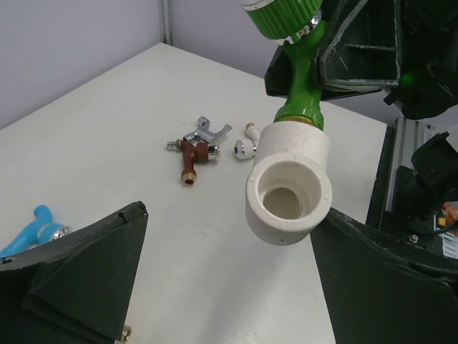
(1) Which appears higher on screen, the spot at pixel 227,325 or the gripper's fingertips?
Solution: the gripper's fingertips
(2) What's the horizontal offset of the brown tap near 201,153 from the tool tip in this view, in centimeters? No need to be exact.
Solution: 5 cm left
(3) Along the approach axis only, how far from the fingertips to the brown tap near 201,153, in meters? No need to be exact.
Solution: ~0.28 m
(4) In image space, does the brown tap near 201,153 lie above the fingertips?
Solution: yes
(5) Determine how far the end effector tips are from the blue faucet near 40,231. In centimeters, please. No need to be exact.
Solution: ~36 cm
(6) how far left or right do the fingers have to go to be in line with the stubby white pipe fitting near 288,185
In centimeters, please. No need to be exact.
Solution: 3 cm right
